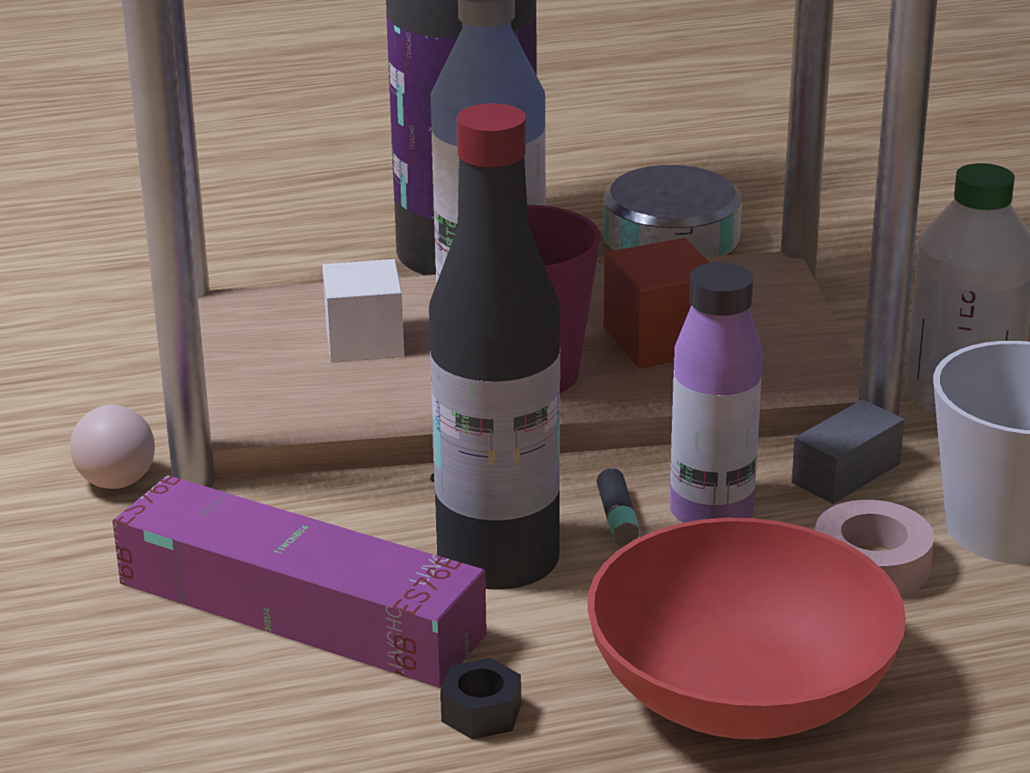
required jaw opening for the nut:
0.035 metres
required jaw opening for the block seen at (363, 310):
0.042 metres
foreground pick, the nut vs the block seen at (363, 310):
The nut
